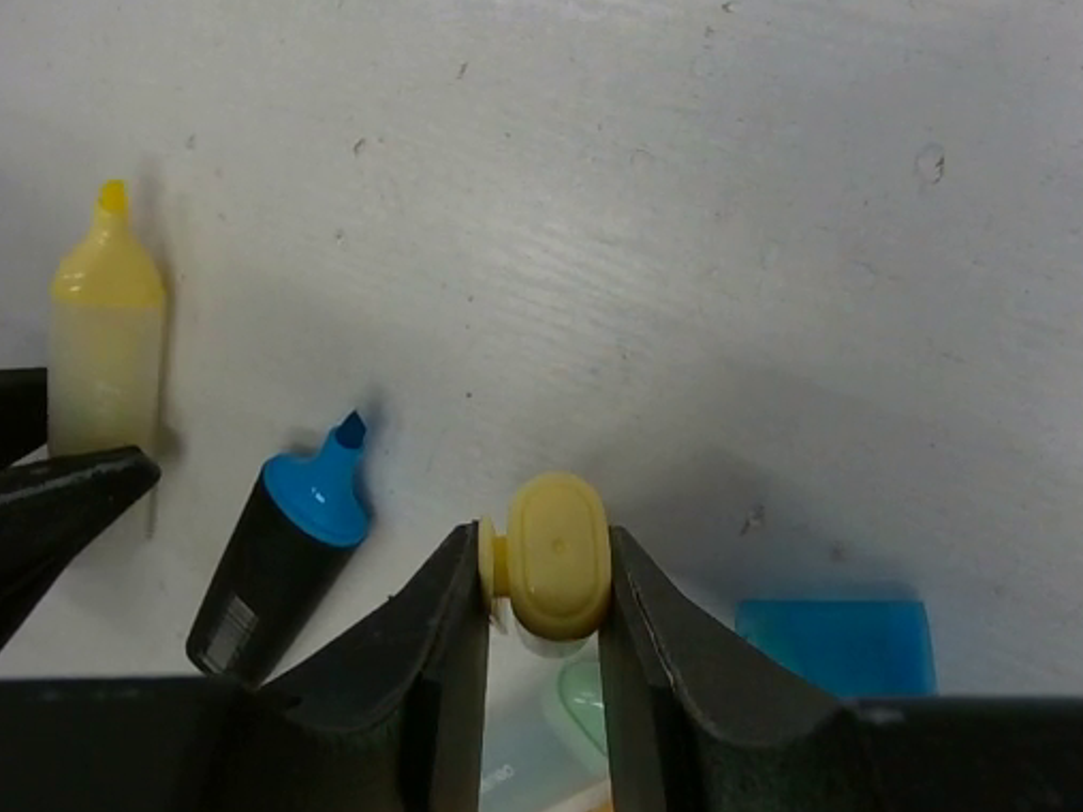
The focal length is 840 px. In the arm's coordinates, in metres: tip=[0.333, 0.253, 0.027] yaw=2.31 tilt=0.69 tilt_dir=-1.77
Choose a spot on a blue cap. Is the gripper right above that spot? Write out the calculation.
Blue cap: pixel (312, 488)
Going straight down, the gripper lands at: (578, 479)
Gap right in the image ~ -0.054 m
Gap up in the image ~ -0.007 m
Image right, in the arm's axes = (cos(yaw), sin(yaw)) = (cos(2.31), sin(2.31)) = (-0.674, 0.739)
Image up, in the arm's axes = (-sin(yaw), cos(yaw)) = (-0.739, -0.674)
Move = gap right * image right + gap up * image up = -0.054 * (-0.674, 0.739) + (-0.007) * (-0.739, -0.674) = (0.042, -0.035) m
New position = tip + move = (0.333, 0.253) + (0.042, -0.035) = (0.375, 0.218) m
Length of the move = sqrt(0.042**2 + (-0.035)**2) = 0.055 m
Lined up (within 0.02 m)? 0.055 >= 0.02, so no
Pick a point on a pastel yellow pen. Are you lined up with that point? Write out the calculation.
Pastel yellow pen: pixel (110, 302)
Going straight down, the gripper lands at: (578, 479)
Gap right in the image ~ -0.105 m
Gap up in the image ~ 0.028 m
Image right, in the arm's axes = (cos(yaw), sin(yaw)) = (cos(2.31), sin(2.31)) = (-0.674, 0.739)
Image up, in the arm's axes = (-sin(yaw), cos(yaw)) = (-0.739, -0.674)
Move = gap right * image right + gap up * image up = -0.105 * (-0.674, 0.739) + 0.028 * (-0.739, -0.674) = (0.050, -0.096) m
New position = tip + move = (0.333, 0.253) + (0.050, -0.096) = (0.383, 0.157) m
Length of the move = sqrt(0.050**2 + (-0.096)**2) = 0.108 m
Lined up (within 0.02 m)? 0.108 >= 0.02, so no
